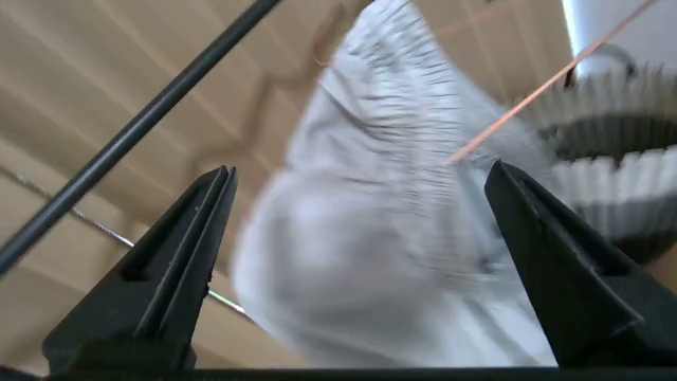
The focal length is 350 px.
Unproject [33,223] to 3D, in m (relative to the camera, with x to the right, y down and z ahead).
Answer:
(-0.402, 0.046, 0.463)

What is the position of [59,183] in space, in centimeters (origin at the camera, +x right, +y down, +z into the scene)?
(-40.5, -0.9, 51.1)

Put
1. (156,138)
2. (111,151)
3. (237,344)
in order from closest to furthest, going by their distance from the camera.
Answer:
(111,151) → (156,138) → (237,344)

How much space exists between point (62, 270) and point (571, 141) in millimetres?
1360

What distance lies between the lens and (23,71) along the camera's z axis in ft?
1.590

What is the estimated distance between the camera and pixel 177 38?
580 mm

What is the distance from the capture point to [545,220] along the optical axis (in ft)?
0.398

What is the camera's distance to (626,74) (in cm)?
90.3

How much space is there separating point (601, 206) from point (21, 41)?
1175mm

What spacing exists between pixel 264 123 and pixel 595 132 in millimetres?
1013

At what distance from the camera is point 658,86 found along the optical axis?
0.878m

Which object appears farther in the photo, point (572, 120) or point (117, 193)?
point (572, 120)

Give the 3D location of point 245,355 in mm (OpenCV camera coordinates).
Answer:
(-207, 388, 813)

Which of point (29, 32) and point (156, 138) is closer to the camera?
point (29, 32)

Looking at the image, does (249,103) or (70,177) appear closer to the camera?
(70,177)

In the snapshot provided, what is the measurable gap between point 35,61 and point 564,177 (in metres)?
1.042

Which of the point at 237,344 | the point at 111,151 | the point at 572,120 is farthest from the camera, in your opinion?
the point at 572,120

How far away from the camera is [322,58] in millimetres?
779

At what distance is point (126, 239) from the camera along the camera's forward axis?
584mm

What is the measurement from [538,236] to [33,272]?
28.12 inches

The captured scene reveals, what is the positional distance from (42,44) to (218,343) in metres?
0.629

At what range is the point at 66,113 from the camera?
0.524 metres

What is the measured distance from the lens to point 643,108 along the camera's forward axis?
37.05 inches
